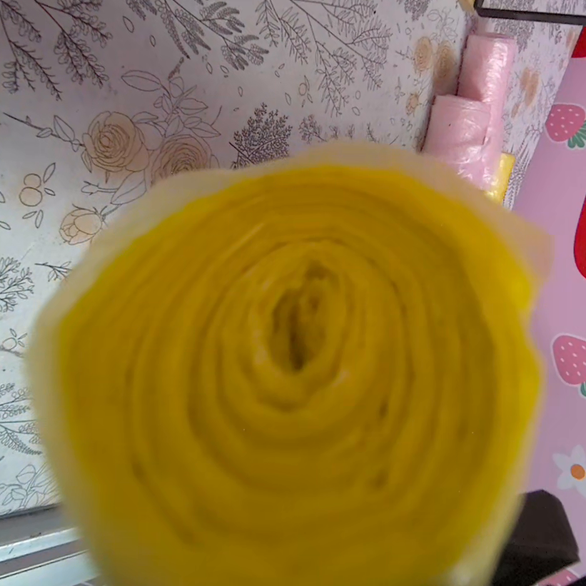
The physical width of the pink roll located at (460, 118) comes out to 52 mm.
